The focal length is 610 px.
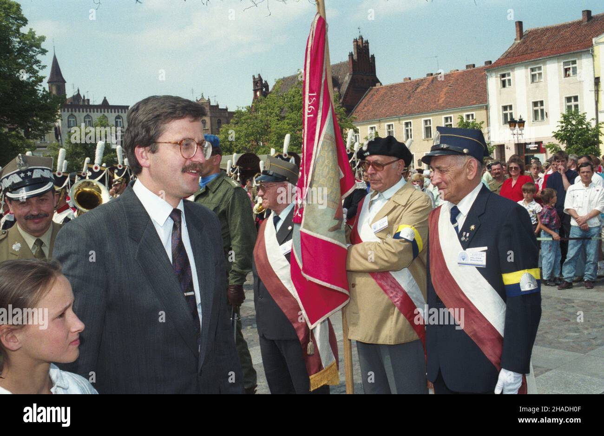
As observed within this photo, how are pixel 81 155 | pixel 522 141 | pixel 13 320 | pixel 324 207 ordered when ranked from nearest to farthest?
pixel 13 320 → pixel 324 207 → pixel 522 141 → pixel 81 155

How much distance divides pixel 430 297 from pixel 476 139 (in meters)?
0.96

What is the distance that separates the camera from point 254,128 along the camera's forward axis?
2200 inches

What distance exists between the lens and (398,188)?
432 centimetres

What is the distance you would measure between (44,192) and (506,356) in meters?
3.11

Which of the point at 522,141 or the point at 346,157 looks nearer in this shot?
the point at 346,157

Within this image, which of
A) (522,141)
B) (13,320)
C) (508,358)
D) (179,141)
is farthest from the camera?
(522,141)

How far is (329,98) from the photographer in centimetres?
422

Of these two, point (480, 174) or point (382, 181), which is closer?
point (480, 174)

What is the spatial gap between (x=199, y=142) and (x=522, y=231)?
1.73m

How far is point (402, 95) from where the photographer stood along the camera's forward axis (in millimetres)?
61625

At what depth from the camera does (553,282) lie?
34.5 feet

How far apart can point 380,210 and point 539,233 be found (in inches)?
312

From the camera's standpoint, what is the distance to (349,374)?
4238 mm

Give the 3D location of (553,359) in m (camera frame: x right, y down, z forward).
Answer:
(2.55, 1.43, 6.21)

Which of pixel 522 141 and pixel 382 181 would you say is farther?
pixel 522 141

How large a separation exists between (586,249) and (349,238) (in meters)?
7.18

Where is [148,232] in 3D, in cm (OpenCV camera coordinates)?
(-62, 6, 248)

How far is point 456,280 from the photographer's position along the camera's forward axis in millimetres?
3385

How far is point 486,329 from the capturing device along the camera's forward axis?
3.29m

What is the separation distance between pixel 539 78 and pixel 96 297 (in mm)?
49187

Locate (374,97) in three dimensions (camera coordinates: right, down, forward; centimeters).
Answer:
(779, -1291, 6550)

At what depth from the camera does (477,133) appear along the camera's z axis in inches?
141
